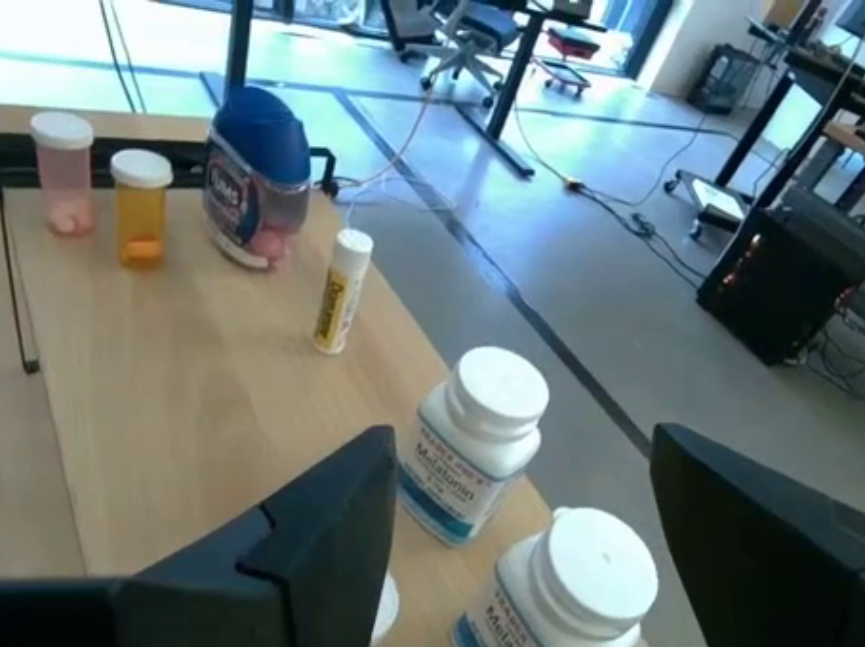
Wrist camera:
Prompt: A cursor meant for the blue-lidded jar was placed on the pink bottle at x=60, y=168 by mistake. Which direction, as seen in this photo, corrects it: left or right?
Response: right

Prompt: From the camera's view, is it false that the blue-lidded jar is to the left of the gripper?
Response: no

